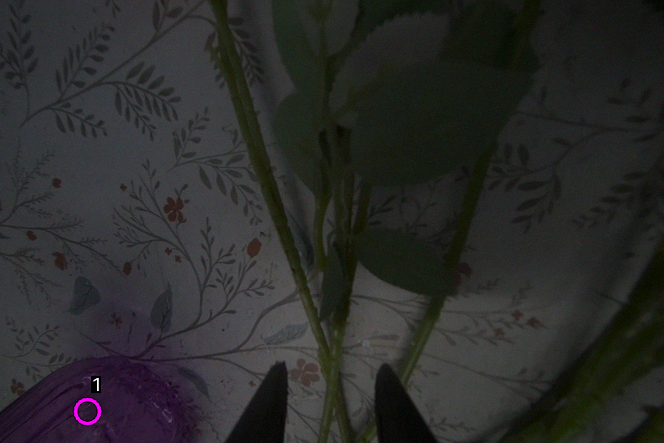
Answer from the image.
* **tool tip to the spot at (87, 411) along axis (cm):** 3.6
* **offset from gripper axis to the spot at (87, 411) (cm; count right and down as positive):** [-14.5, 7.8]
